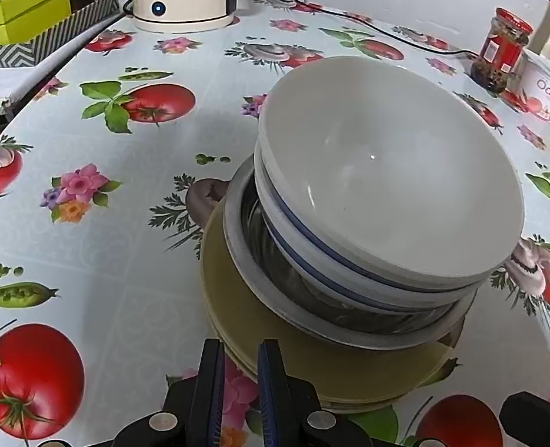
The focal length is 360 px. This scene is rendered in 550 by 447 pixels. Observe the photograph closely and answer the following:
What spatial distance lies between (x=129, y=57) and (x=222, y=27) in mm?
146

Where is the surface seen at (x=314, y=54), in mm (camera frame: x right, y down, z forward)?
(53, -211, 418)

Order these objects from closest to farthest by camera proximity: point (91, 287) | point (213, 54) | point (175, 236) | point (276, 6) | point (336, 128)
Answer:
point (336, 128) < point (91, 287) < point (175, 236) < point (213, 54) < point (276, 6)

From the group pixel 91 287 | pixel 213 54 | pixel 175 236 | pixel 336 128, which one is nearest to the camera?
pixel 336 128

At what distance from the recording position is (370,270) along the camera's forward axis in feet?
0.337

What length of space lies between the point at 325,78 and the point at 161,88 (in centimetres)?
22.9

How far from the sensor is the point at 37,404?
14.1 centimetres

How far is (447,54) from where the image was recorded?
1.797 ft

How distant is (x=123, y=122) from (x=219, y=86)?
0.102 meters

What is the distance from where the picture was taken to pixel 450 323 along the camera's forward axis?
0.136m

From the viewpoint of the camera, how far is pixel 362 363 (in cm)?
15.0

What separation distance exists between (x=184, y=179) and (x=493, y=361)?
0.810ft

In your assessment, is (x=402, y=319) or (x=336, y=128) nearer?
(x=402, y=319)

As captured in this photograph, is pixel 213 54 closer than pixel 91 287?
No

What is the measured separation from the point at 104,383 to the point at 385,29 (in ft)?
2.128

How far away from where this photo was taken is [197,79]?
13.32 inches

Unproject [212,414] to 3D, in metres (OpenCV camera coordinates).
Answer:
(-0.015, 0.046, 0.078)

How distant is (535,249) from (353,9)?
2.012 ft

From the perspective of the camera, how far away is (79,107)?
0.961 feet

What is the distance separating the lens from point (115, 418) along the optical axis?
146mm

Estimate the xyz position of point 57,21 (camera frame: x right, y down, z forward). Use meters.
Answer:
(-0.306, -0.310, 0.403)

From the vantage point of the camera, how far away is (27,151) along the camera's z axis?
25.0 centimetres

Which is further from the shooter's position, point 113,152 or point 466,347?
point 113,152
